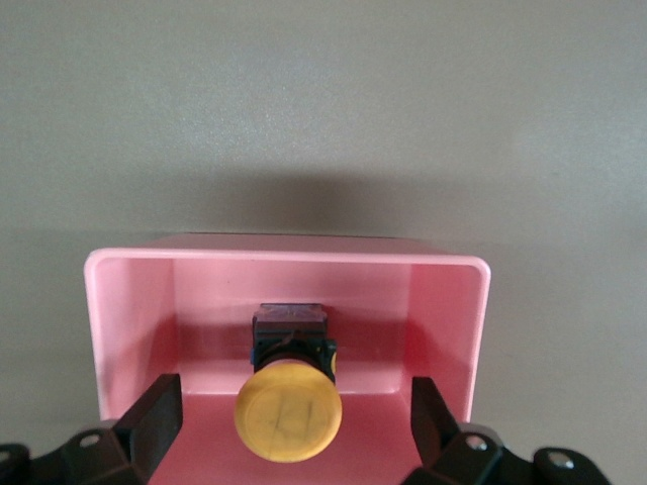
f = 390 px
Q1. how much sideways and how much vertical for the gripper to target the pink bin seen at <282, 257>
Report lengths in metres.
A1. Left by 0.005 m, up by 0.057 m.

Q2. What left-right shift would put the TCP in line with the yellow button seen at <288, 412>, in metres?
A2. Left by 0.003 m.

